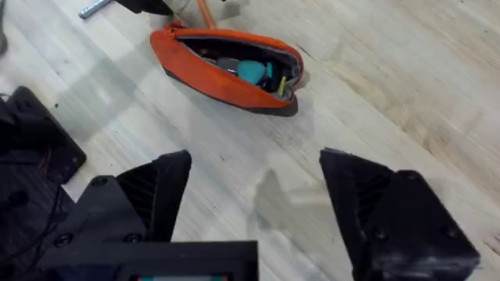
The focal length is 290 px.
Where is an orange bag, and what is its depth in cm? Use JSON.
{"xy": [226, 74], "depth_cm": 36.9}
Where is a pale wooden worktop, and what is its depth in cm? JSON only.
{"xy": [406, 86], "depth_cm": 40.8}
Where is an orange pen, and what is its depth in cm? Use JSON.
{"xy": [204, 12], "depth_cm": 47.4}
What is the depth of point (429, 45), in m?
0.407
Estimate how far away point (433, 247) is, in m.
0.102
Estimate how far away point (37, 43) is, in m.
0.545
